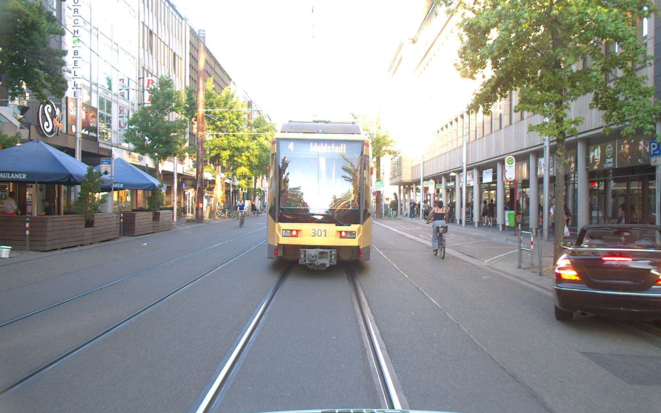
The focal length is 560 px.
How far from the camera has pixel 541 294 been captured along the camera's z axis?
10.4 m

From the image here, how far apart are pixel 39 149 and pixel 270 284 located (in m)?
13.0

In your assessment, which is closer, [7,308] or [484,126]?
[7,308]

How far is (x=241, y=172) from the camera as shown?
58.3m

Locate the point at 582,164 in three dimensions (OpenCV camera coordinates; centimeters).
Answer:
(941, -142, 2125)

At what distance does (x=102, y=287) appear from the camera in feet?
33.3

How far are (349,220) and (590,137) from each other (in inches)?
548

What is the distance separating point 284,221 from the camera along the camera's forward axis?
38.1ft

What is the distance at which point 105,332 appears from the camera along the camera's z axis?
6572mm

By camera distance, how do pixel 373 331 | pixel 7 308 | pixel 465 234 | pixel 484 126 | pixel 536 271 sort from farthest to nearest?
pixel 484 126 > pixel 465 234 > pixel 536 271 > pixel 7 308 > pixel 373 331

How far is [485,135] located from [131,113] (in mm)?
23520

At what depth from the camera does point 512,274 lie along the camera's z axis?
43.6ft

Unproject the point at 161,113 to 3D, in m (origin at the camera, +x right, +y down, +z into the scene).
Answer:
(-9.70, -4.74, 30.97)

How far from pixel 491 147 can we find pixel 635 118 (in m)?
18.6

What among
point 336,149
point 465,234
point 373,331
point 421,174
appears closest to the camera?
point 373,331

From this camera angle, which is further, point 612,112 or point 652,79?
point 652,79

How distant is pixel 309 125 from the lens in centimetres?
1249

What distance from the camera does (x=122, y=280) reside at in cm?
1104

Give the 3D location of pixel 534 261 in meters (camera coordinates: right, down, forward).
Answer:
(5.70, 1.58, 15.96)

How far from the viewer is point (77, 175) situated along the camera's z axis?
18350mm

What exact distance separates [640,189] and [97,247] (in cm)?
2097

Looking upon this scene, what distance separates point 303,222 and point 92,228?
11097mm

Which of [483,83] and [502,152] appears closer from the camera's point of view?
[483,83]
